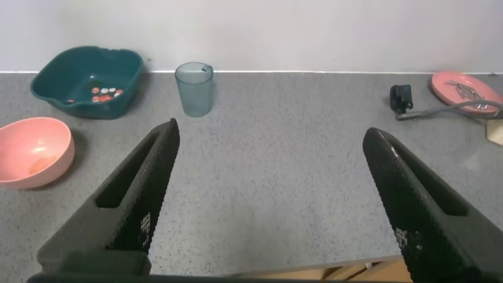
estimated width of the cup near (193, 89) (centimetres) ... 7.7
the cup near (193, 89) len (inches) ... 5.0
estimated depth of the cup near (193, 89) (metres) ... 0.559
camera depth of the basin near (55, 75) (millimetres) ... 597
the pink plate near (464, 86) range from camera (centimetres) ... 80.5
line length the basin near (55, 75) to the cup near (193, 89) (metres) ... 0.342
